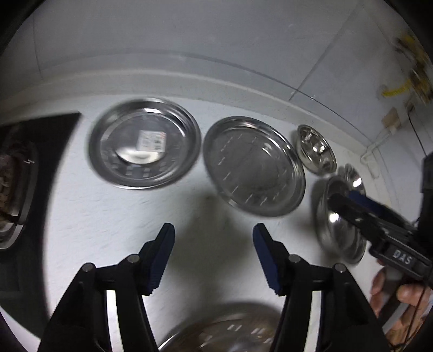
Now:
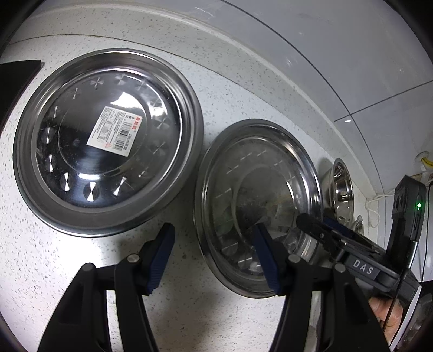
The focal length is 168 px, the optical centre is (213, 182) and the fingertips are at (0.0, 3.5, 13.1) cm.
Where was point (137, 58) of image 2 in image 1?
[150, 103]
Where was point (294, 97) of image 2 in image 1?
[251, 96]
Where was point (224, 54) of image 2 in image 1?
[198, 86]
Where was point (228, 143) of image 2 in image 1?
[215, 135]
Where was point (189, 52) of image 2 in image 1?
[177, 91]
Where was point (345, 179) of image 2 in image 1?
[316, 137]
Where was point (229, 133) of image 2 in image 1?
[213, 129]
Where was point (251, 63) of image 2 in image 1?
[215, 85]
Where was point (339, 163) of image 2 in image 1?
[304, 127]
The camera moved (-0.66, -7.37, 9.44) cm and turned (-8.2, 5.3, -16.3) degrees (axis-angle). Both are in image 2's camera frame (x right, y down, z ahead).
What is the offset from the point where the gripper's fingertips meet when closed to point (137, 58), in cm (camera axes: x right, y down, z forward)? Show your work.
In image 1: (150, 103)
Lens distortion: too large to triangulate
Depth by eye ≈ 11.3 cm
Right of the camera ≈ -7.1 cm
Down from the camera ≈ -11.6 cm
Offset = (right, down, depth) - fingertips = (-7.1, -11.6, 11.3) - (0.0, 3.5, 13.1) = (-7.1, -15.1, -1.8) cm
If I closed now, would that point be between the fingertips? no
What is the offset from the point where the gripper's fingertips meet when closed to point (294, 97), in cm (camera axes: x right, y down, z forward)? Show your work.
In image 1: (251, 96)
Lens distortion: too large to triangulate
Depth by eye ≈ 17.8 cm
Right of the camera ≈ 10.5 cm
Down from the camera ≈ -11.1 cm
Offset = (right, down, depth) - fingertips = (10.5, -11.1, 17.8) - (0.0, 3.5, 13.1) = (10.5, -14.6, 4.7) cm
If I closed now, would that point be between the fingertips? no
